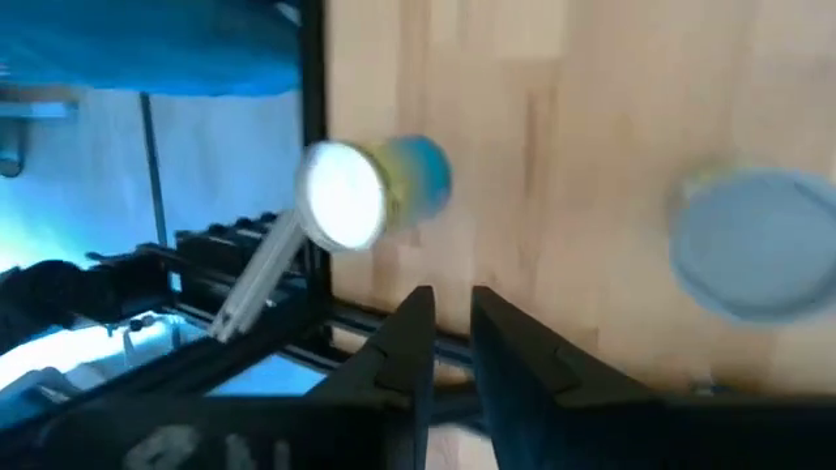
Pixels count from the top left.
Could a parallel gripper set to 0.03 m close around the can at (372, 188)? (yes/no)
No

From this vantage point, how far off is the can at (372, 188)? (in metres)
0.236

